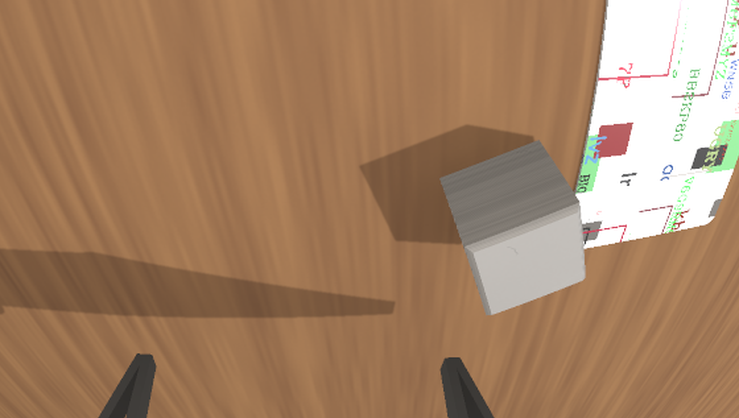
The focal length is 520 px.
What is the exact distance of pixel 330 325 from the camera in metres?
0.139

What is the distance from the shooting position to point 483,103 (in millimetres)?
100

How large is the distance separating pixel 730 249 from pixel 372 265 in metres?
0.124

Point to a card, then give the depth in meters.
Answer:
[677, 66], 0.098 meters

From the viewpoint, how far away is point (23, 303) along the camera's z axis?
0.123m

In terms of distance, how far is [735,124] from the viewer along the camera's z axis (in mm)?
111

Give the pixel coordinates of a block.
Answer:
[517, 227]

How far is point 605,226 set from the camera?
127 mm

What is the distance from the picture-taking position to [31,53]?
0.079 m

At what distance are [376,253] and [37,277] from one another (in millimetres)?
90

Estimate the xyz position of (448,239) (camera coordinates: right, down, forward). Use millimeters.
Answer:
(19, 7, 123)

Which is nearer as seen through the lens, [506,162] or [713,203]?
[506,162]

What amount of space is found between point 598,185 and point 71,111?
4.67 inches

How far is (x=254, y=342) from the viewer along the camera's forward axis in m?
0.141

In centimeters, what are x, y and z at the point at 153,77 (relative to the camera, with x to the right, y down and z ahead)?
(-4.0, -2.4, 8.7)

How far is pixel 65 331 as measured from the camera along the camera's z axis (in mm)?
132
